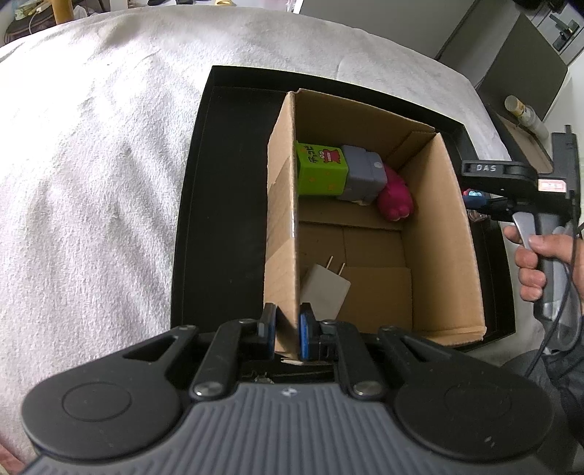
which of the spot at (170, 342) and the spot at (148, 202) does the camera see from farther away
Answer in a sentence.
The spot at (148, 202) is deeper.
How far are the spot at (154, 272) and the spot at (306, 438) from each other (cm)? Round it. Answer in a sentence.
They're about 20 cm apart.
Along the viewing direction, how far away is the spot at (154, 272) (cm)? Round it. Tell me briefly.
About 19 cm.
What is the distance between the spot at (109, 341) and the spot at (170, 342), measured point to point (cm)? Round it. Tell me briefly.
Roughly 16 cm.
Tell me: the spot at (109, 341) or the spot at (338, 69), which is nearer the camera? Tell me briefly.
the spot at (109, 341)
